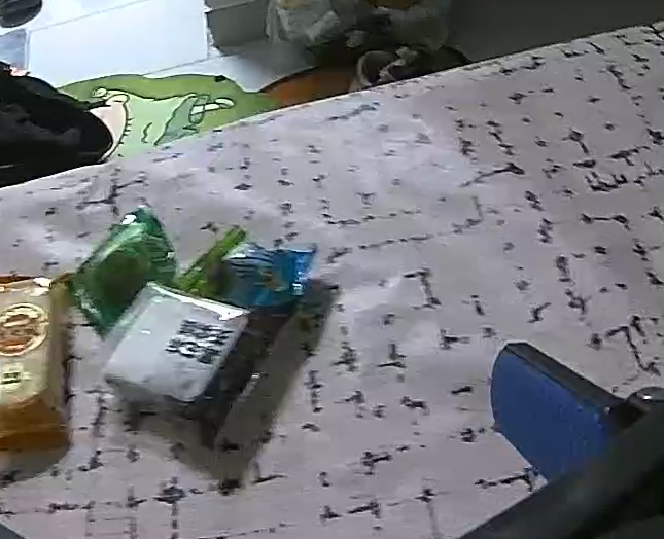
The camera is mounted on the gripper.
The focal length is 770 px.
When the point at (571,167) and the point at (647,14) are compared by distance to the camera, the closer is the point at (571,167).
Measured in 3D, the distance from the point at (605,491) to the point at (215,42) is 1.405 m.
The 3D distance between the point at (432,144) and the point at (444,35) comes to 0.918 m.
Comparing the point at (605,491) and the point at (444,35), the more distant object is the point at (444,35).
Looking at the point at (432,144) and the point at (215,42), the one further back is the point at (215,42).
